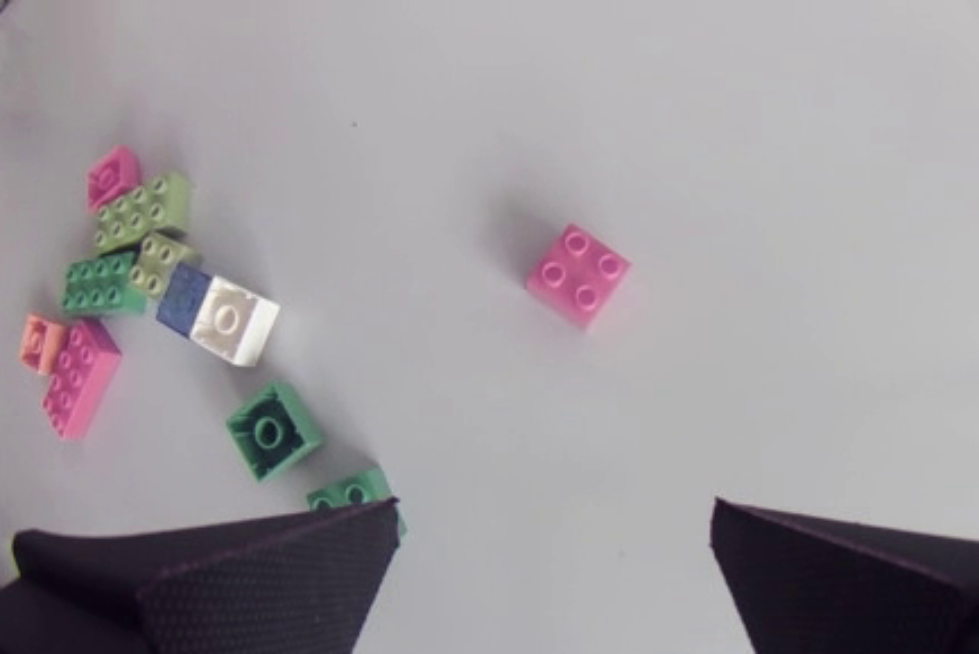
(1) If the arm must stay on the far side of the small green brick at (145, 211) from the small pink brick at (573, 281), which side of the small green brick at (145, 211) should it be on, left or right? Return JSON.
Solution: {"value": "left"}
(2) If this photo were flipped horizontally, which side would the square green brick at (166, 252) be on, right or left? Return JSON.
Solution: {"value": "right"}
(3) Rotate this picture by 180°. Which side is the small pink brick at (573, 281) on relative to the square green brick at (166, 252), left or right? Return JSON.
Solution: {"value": "left"}
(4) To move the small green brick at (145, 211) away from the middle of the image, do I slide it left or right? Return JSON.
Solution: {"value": "left"}
